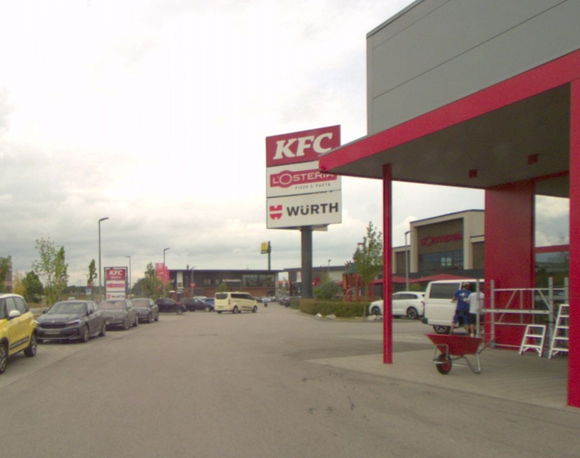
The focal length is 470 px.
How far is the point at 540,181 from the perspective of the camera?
1264cm

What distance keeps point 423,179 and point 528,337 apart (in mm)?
4174

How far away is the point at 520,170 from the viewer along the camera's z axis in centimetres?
1127

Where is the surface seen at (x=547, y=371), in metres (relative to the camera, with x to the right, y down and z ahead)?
(4.73, 2.85, 10.47)

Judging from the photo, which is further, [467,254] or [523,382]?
[467,254]

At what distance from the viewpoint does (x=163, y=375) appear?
8833 mm

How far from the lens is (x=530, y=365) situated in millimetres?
11270

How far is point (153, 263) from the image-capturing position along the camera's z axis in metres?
53.2

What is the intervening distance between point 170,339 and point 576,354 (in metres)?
12.8

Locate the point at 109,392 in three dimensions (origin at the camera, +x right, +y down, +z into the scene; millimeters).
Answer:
(-3012, 2730, 7148)

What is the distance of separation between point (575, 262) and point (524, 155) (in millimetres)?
3652

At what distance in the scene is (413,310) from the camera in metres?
30.4

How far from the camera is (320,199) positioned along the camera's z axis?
54.1 meters

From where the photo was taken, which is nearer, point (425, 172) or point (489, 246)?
point (425, 172)

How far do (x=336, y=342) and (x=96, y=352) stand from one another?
764cm

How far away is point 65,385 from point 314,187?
47.7 metres

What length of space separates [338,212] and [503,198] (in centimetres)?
4024

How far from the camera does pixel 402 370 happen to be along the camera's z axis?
33.5ft

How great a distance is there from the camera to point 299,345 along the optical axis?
14.7 meters

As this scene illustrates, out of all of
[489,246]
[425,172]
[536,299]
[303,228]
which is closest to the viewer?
[425,172]

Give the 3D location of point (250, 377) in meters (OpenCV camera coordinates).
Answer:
(-0.79, 2.85, 8.84)

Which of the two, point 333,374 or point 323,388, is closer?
point 323,388

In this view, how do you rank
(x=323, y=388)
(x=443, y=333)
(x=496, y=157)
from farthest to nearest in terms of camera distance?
1. (x=443, y=333)
2. (x=496, y=157)
3. (x=323, y=388)
